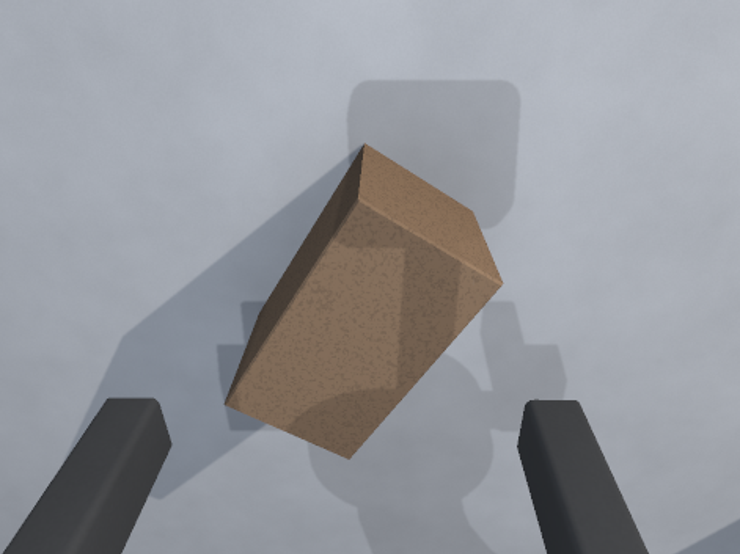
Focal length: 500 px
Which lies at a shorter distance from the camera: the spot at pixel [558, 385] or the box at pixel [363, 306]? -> box at pixel [363, 306]
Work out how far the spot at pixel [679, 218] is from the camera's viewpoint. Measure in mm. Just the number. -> 220
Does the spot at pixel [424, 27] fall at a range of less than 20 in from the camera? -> yes
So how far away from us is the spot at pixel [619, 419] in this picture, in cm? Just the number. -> 27.9
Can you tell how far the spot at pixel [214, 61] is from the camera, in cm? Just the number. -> 19.3
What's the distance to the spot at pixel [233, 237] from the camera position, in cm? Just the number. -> 22.9
